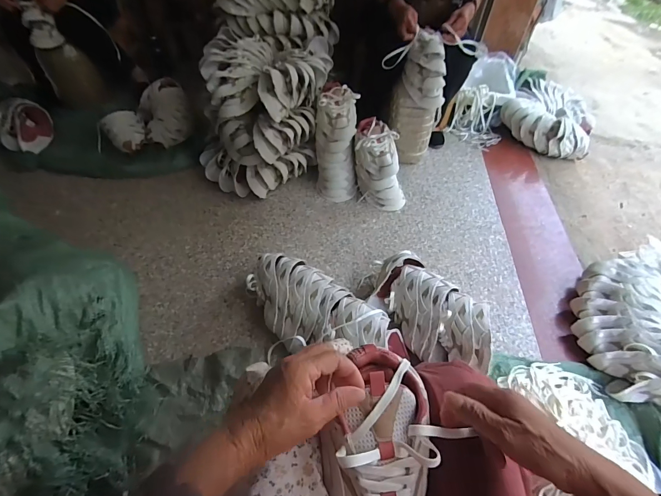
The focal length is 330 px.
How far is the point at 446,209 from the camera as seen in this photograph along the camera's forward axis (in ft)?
4.08

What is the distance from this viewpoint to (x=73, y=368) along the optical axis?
21.20 inches

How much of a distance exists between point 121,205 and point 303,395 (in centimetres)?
120.9

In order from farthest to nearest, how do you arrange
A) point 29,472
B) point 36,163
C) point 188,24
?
point 188,24 → point 36,163 → point 29,472

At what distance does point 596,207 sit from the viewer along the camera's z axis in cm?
134.0

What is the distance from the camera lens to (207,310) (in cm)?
94.9

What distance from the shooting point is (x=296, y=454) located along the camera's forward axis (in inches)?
13.66

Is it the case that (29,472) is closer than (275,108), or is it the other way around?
(29,472)

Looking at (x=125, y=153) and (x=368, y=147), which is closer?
(x=368, y=147)

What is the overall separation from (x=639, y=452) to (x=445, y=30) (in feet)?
4.32

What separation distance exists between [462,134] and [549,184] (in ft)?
1.47

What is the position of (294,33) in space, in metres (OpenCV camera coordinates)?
(-0.144, -0.867, 1.336)

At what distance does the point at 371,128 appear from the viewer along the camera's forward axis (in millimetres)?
1183

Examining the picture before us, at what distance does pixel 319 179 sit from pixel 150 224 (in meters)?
0.64

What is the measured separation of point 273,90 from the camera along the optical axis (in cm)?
104.7

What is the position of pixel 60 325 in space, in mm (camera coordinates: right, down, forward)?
(-513, 146, 629)

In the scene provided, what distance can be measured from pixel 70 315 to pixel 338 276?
655 mm

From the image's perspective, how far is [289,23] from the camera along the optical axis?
51.76 inches

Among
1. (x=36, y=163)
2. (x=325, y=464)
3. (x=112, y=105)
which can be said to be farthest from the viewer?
(x=112, y=105)

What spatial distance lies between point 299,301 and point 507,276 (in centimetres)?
66.5

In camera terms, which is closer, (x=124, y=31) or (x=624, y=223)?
(x=624, y=223)

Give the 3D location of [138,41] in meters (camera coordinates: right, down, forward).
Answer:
(-1.091, -1.170, 1.882)

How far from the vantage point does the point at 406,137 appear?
1329 mm
